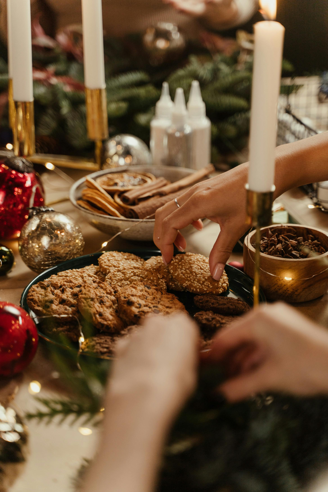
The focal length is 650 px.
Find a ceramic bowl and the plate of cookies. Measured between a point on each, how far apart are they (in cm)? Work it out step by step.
Ceramic bowl: at (125, 224), depth ≈ 86.8 cm
Plate of cookies: at (131, 296), depth ≈ 69.8 cm
Difference in the image plane ≈ 8.5 cm
Depth difference = 86.8 - 69.8 = 17.0 cm
Total distance = sqrt(difference in the image plane^2 + depth difference^2) = sqrt(8.5^2 + 17.0^2) = 19.0 cm
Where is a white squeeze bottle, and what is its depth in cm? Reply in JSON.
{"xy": [198, 128], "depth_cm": 111.0}
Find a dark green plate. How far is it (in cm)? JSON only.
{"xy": [187, 298], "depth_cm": 76.1}
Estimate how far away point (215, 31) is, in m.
1.530
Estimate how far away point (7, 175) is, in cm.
89.8
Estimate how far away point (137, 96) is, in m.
1.260
